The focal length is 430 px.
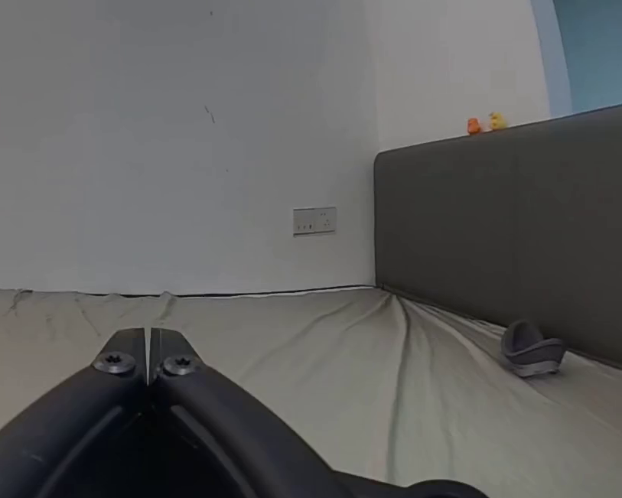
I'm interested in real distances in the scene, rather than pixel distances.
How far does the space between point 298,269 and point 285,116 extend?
570mm

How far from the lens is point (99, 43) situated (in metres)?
1.26

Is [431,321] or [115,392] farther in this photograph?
[431,321]

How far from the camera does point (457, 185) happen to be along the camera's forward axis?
1.25 meters

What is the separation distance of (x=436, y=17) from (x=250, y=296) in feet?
3.67

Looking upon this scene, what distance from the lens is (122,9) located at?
1277 millimetres

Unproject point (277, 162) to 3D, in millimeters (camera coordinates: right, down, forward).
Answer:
(-119, -313, 1579)

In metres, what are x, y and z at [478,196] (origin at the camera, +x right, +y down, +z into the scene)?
(0.466, -0.117, 1.173)

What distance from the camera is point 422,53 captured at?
4.577 feet

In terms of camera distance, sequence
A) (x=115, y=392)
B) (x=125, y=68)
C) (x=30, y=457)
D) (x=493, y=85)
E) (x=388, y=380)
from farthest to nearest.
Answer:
(x=125, y=68) > (x=493, y=85) > (x=388, y=380) > (x=115, y=392) > (x=30, y=457)

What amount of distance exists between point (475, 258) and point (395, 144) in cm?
60.4

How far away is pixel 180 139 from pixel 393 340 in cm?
95.2

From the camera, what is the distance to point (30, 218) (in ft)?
4.11

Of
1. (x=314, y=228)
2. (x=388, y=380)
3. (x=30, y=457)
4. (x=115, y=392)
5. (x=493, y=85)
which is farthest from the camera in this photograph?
(x=314, y=228)

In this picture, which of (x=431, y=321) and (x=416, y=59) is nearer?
(x=431, y=321)

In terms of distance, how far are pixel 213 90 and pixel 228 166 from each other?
0.917ft

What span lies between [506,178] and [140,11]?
4.298ft

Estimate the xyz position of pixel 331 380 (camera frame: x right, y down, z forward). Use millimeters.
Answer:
(54, 265, 886)

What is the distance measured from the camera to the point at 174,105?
4.602ft

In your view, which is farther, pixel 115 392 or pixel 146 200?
pixel 146 200

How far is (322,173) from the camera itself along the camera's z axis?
5.431 ft

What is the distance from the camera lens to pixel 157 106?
1.38m

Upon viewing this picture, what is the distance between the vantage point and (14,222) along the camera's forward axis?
1.23 meters
